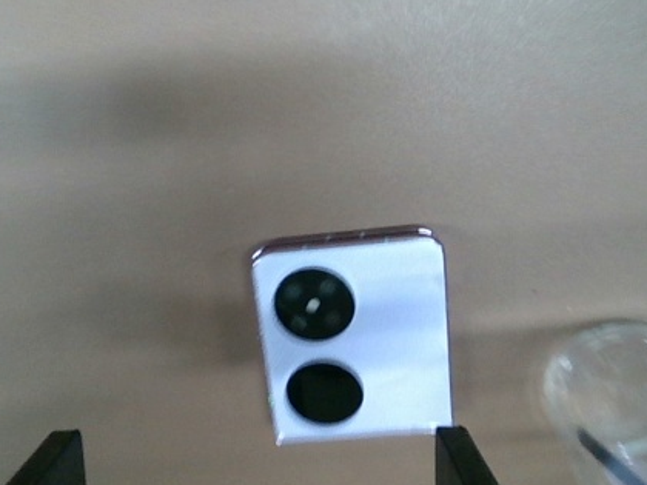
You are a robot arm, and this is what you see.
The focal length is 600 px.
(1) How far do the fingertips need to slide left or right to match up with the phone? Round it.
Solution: Roughly 3 cm right for the phone.
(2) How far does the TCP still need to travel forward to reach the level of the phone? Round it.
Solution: About 8 cm, forward only.
